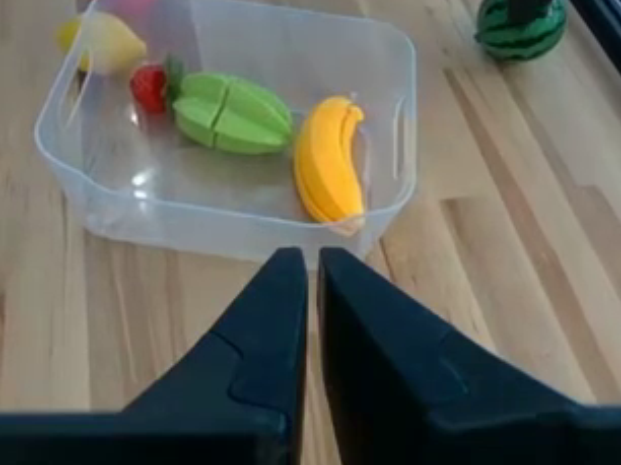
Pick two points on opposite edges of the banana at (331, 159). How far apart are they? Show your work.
Real size ~ 3.9 cm
Endpoints: (293, 161), (355, 159)
Size in the image = sqrt((355 - 293)**2 + (161 - 159)**2) = 62 px
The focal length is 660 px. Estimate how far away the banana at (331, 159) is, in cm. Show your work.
Depth = focal length * real size / size in the image = 660 * 3.9 / 62 = 41.5 cm
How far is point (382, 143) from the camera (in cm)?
45.2
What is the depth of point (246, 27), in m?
0.454
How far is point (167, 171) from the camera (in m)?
0.428
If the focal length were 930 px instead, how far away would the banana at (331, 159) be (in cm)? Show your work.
Depth = focal length * real size / size in the image = 930 * 3.9 / 62 = 58.5 cm
